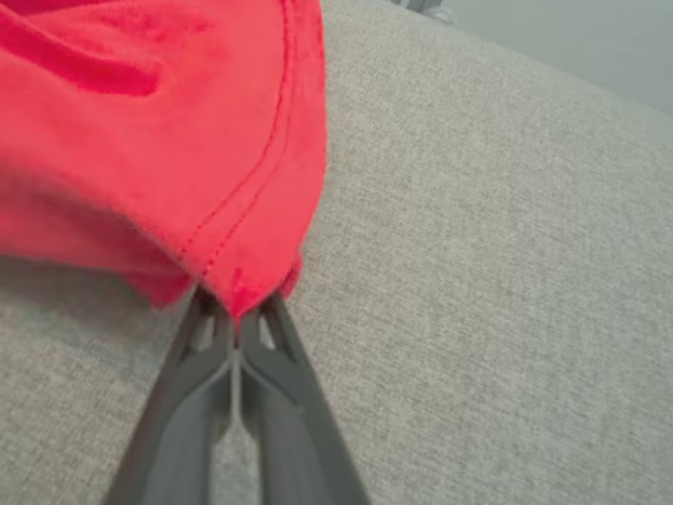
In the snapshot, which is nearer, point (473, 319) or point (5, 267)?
point (5, 267)

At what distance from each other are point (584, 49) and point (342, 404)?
0.589 meters

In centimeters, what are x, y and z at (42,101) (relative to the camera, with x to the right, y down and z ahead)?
(-7.9, -4.2, 13.2)

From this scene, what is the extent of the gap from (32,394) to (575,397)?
151 millimetres

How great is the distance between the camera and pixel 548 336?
0.605 feet

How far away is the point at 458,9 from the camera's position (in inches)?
24.22

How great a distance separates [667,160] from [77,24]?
0.276m

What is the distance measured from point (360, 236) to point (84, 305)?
91 mm

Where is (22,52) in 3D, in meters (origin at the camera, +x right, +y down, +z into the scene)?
(-0.100, -0.065, 0.153)

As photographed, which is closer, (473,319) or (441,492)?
(441,492)

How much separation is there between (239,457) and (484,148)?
0.168 m

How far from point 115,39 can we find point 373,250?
11.7 cm

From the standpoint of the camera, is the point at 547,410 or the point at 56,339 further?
the point at 547,410

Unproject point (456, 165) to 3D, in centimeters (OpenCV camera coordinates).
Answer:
(4.5, -3.4, 22.3)

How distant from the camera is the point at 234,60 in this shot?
188 millimetres

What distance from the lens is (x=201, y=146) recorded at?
15.2 cm

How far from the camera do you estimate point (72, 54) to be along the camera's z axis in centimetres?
16.1

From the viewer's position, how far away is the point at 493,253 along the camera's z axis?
199mm

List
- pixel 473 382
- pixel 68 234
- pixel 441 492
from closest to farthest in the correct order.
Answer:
pixel 68 234 → pixel 441 492 → pixel 473 382

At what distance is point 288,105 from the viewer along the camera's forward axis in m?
0.179

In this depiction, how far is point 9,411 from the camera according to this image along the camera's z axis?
113mm

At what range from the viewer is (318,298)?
161 millimetres

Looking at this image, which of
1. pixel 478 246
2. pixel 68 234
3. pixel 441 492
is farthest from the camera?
pixel 478 246
